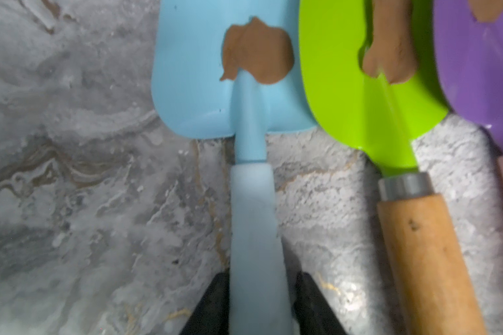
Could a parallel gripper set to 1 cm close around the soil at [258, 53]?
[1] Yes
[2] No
[2]
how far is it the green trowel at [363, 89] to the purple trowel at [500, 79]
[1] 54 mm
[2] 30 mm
[1]
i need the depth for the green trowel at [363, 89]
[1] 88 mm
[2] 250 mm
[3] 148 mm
[1]
